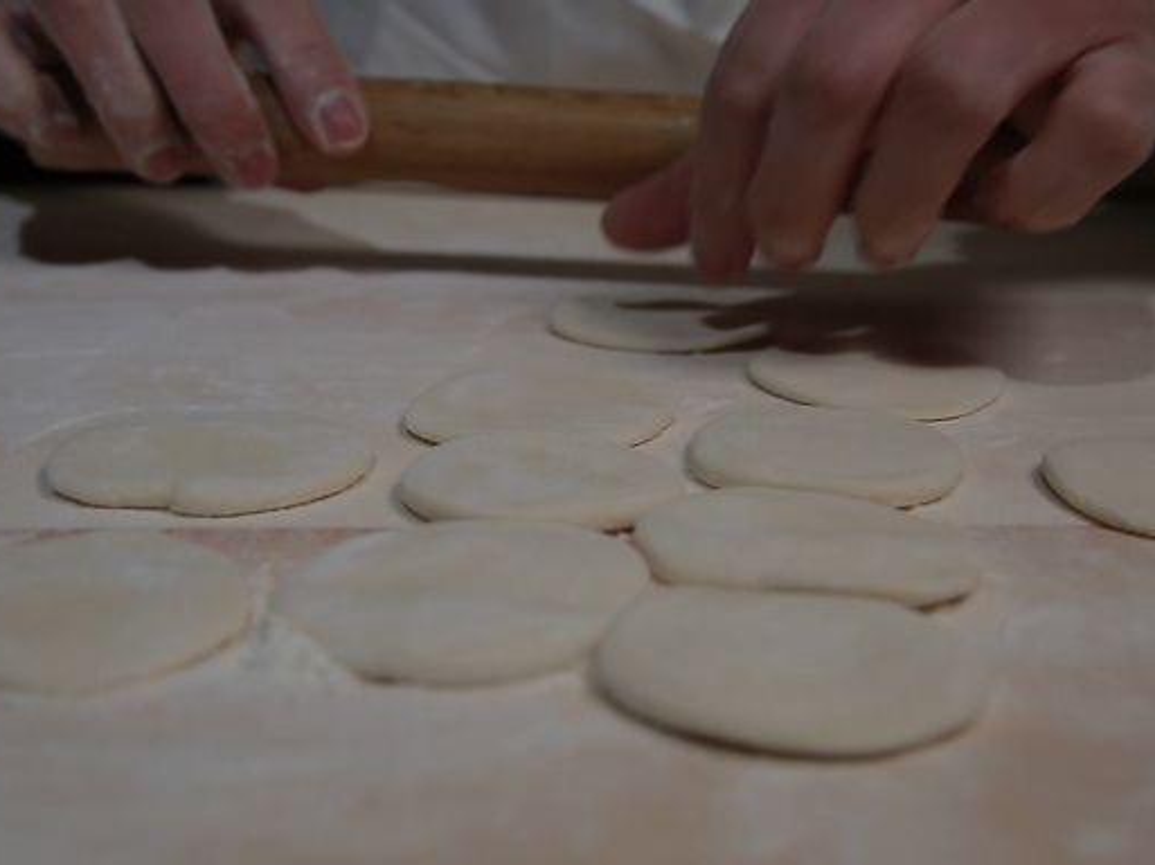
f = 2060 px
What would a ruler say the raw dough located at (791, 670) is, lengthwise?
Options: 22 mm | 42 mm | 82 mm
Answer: 82 mm
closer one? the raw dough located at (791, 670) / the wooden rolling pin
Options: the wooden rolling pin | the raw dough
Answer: the raw dough
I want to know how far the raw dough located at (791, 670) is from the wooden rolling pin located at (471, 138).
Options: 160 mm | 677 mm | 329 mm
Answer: 329 mm
